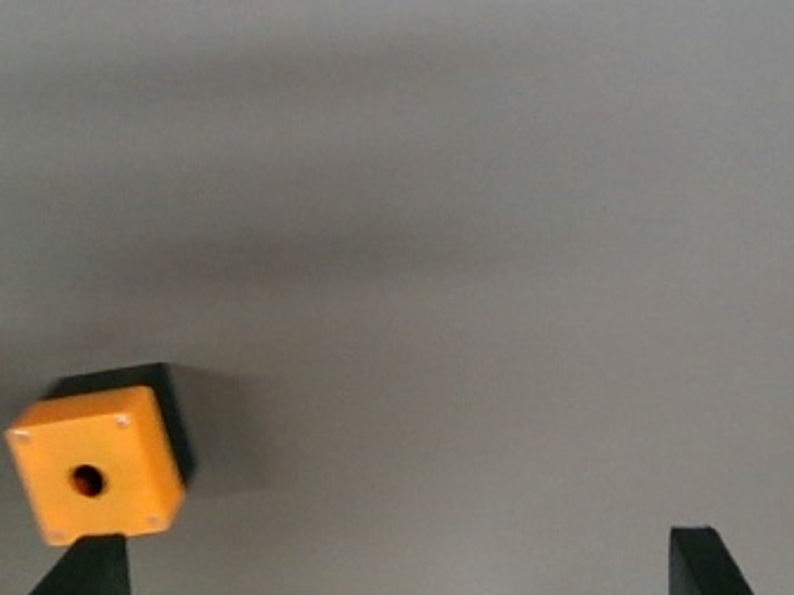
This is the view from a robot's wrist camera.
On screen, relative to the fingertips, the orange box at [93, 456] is higher.
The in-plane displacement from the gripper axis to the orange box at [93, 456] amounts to 189 millimetres left and 115 millimetres down.
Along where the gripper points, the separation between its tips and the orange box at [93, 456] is 331 millimetres.
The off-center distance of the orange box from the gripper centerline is 189 millimetres left.
